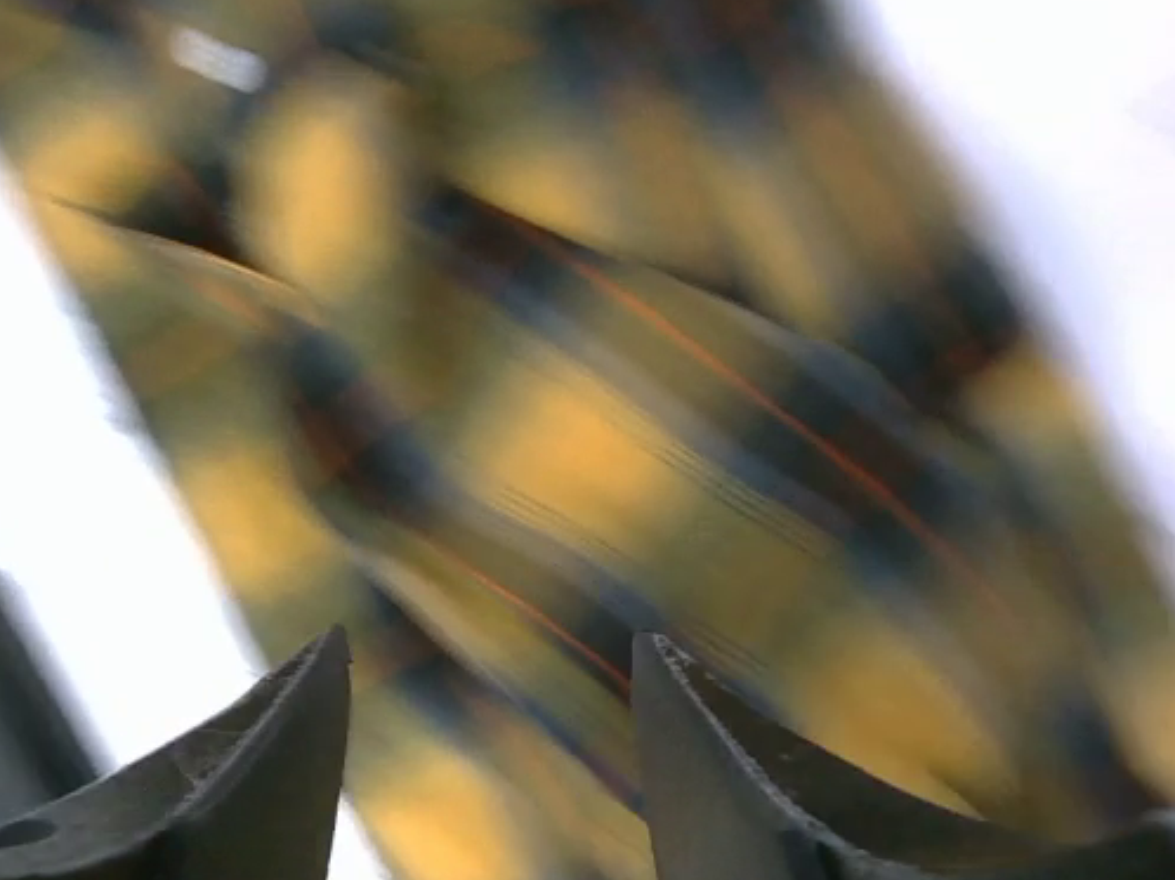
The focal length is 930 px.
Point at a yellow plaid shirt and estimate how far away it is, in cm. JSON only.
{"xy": [548, 310], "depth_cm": 28.5}
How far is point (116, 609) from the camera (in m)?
0.368
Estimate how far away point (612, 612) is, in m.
0.272
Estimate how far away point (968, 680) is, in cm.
27.5
